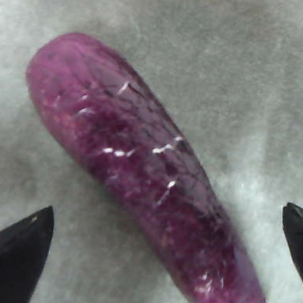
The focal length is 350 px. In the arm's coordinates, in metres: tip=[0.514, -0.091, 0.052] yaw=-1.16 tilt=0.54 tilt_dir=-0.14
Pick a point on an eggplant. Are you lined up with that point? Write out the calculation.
Eggplant: at (141, 175)
Going straight down, the gripper lands at: (169, 216)
Offset right in the picture ≈ -0.013 m
Offset up in the picture ≈ 0.015 m
Picture right, in the arm's axes = (cos(yaw), sin(yaw)) = (cos(-1.16), sin(-1.16)) = (0.399, -0.917)
Picture up, in the arm's axes = (-sin(yaw), cos(yaw)) = (0.917, 0.399)
Move = offset right * picture right + offset up * picture up = -0.013 * (0.399, -0.917) + 0.015 * (0.917, 0.399) = (0.009, 0.018) m
Target = tip + move = (0.514, -0.091) + (0.009, 0.018) = (0.523, -0.073) m
Distance to move = sqrt(0.009^2 + 0.018^2) = 0.02012 m
Lined up (within 0.02 m)? 0.02012 >= 0.02, so no
